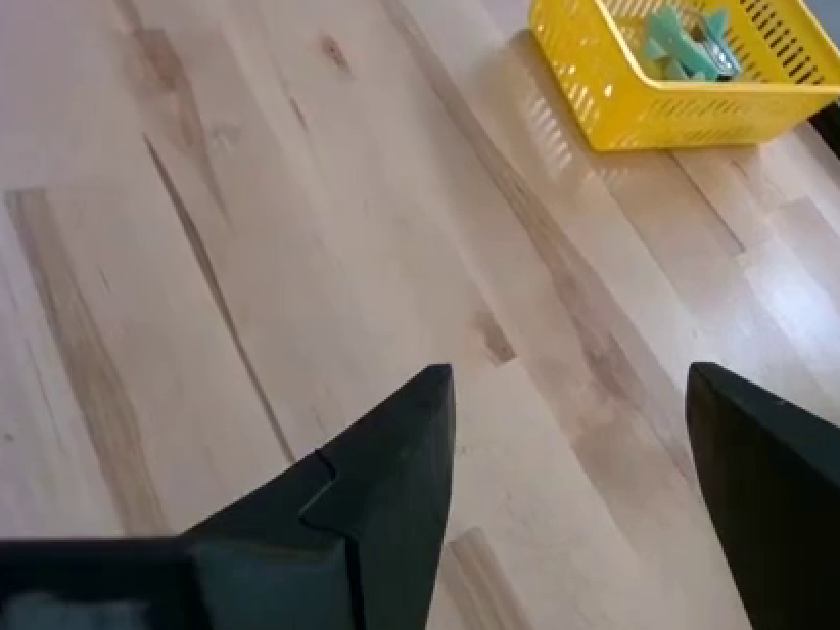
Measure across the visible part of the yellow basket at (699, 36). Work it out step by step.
Physical size ≈ 15.6 cm
Edges: (536, 36), (826, 36)
Size in pixels = 826 − 536 = 290 px
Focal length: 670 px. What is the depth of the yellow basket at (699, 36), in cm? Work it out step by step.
Distance from the camera = focal length × physical size ÷ size in pixels = 670 × 15.6 ÷ 290 = 36.0 cm
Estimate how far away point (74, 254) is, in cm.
20.0
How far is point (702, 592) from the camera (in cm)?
22.7
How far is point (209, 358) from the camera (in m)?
0.20
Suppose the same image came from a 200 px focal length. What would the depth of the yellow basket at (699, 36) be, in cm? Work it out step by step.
Distance from the camera = focal length × physical size ÷ size in pixels = 200 × 15.6 ÷ 290 = 10.8 cm
